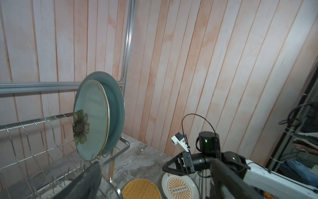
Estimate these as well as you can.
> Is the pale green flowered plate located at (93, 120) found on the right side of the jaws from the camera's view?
no
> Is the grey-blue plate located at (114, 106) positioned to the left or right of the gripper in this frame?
left
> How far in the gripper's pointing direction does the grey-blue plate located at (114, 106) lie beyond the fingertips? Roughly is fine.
about 18 cm
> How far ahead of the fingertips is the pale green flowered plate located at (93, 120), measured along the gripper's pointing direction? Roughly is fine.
about 19 cm
